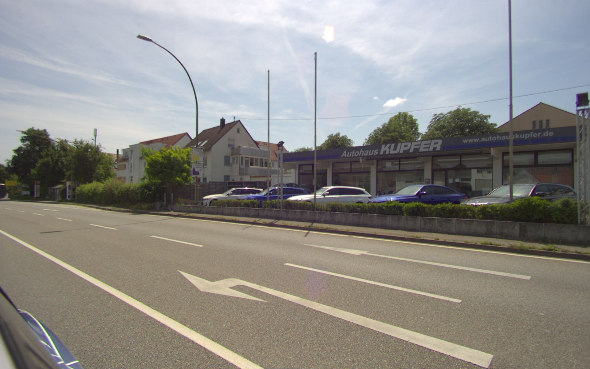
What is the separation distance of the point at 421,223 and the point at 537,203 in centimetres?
291

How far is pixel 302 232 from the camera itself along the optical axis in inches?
407

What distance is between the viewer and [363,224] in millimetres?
10925

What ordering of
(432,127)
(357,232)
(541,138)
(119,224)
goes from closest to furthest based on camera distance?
(357,232) → (119,224) → (541,138) → (432,127)

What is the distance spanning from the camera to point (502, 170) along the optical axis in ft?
60.3

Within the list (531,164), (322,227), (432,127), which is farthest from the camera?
(432,127)

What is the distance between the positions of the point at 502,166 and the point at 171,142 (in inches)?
2336

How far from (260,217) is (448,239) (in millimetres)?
8619

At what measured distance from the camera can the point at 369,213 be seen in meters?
10.9

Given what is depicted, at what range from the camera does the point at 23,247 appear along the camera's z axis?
27.1ft

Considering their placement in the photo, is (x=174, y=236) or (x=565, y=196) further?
(x=174, y=236)

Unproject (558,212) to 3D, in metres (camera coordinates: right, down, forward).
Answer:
(6.50, 0.68, 7.45)

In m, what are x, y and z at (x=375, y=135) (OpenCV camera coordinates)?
(12.90, -7.12, 46.65)

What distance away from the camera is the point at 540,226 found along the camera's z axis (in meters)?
7.57

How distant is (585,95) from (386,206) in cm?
562

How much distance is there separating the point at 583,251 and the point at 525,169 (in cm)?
1407

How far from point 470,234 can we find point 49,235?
13.6m

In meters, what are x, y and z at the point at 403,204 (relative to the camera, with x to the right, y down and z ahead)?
(3.77, 0.69, 10.27)

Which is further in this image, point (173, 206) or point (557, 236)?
point (173, 206)

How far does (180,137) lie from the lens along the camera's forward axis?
209ft

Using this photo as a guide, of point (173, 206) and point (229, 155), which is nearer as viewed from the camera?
point (173, 206)

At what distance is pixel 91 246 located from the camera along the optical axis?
8.38m

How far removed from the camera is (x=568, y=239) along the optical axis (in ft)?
23.8
